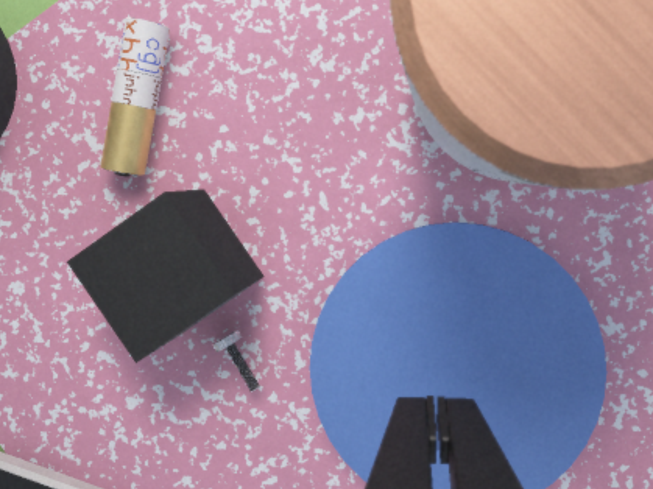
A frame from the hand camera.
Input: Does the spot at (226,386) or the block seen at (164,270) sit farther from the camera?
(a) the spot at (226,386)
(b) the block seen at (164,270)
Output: a
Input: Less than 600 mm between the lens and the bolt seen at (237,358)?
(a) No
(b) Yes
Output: b
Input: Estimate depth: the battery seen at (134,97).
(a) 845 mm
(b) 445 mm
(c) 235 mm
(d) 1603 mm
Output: c
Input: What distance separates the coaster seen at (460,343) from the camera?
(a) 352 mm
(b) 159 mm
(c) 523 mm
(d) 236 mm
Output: d
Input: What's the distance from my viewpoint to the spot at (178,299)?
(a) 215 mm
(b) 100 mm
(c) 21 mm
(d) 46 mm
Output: a
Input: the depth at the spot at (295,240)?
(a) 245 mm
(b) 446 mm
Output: a
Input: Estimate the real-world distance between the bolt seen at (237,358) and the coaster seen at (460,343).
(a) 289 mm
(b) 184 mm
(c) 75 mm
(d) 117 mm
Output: c
